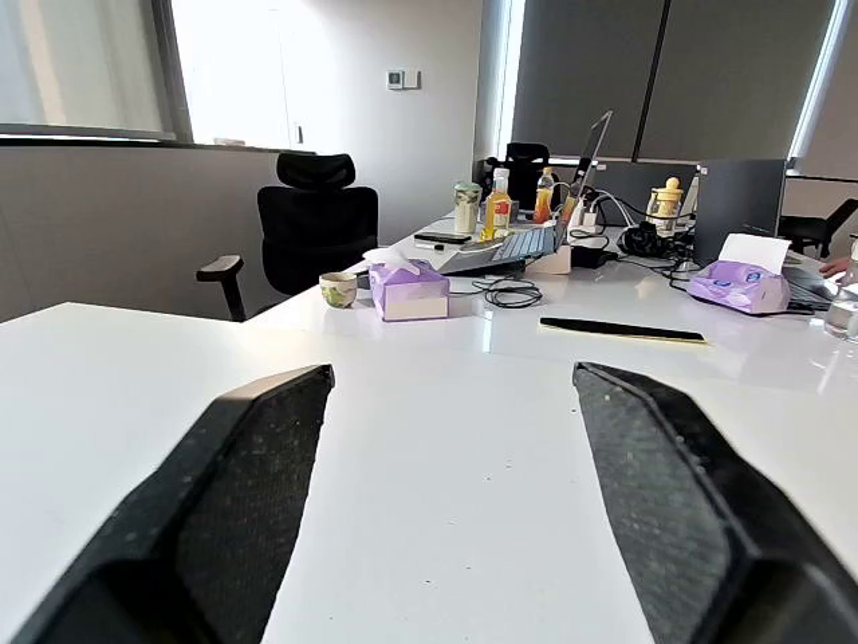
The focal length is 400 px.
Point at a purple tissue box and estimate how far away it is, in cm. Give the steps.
Position in the image: (404, 295)
Edge pixels: (371, 292), (448, 288)
Apparent size = √((448 − 371)² + (292 − 288)²) = 77 px
Real size ≈ 10.7 cm
Depth = focal length × real size / apparent size = 400 × 10.7 / 77 = 55.6 cm
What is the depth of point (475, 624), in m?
0.196
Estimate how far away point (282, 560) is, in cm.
7.3
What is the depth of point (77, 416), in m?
0.329
